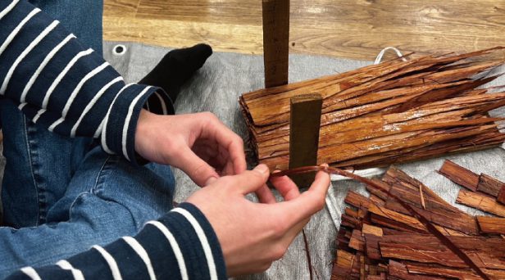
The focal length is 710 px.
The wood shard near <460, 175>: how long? 7 cm
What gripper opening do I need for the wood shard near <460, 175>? 3 cm
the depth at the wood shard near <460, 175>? 125 cm
